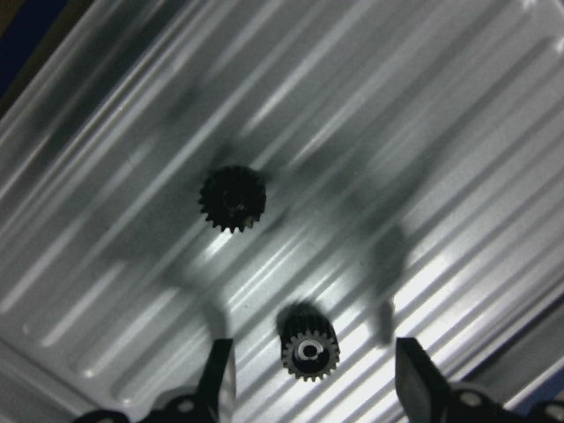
Question: What depth does the camera see point (101, 105) at?
Options: 20 cm | 13 cm
Answer: 13 cm

Question: From where this photo was taken, how far away is point (71, 164)?
Options: 14 cm | 25 cm
Answer: 14 cm

Question: the depth at point (396, 94)?
Options: 9 cm | 20 cm | 14 cm
Answer: 14 cm

Question: Would point (4, 139) be farther from the viewpoint than point (367, 299)?
Options: No | Yes
Answer: No

